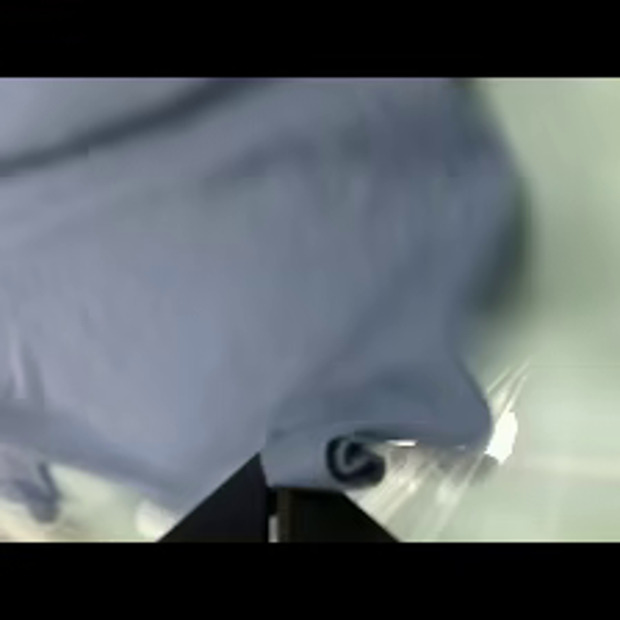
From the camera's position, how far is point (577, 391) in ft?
0.522

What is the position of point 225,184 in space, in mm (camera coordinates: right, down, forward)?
(-14, -51, 201)

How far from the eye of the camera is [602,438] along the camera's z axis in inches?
6.32

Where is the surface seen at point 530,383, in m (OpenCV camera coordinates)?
(0.069, 0.010, 0.169)

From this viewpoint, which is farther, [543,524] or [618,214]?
[543,524]

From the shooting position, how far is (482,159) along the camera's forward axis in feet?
0.482

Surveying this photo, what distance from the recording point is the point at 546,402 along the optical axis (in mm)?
168

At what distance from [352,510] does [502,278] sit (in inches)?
2.73

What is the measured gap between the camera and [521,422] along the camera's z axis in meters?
0.177

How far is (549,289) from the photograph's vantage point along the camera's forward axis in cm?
15.2

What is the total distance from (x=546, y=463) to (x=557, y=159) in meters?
0.085

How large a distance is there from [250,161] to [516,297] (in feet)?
0.282

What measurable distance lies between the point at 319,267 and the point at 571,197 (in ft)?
0.254

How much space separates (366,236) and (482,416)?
63 mm

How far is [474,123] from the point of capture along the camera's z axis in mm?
144

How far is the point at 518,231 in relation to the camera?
0.151 metres

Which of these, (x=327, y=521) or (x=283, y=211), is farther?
(x=283, y=211)

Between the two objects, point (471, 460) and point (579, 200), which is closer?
point (579, 200)

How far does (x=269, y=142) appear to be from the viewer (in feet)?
0.597

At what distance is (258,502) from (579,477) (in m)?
0.088

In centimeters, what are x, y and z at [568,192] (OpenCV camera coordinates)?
(6.4, -3.3, 13.7)
